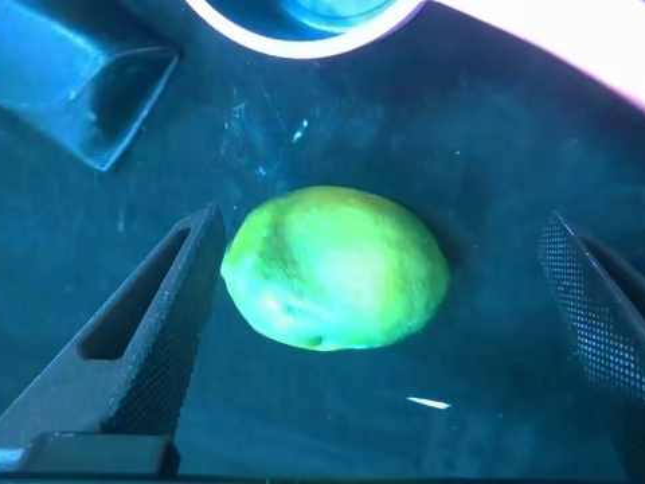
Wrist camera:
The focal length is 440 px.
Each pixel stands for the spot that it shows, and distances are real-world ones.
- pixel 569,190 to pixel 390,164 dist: 7.0 cm
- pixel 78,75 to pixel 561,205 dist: 18.5 cm
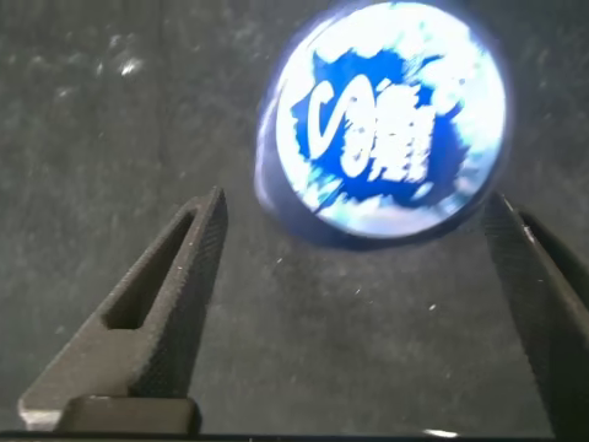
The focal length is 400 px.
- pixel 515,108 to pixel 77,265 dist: 19.1 cm
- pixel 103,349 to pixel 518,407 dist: 19.9 cm
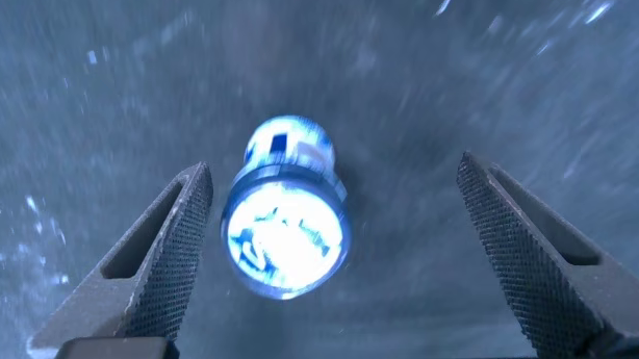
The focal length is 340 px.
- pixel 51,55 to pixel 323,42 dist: 13.2 cm
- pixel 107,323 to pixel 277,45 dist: 13.8 cm
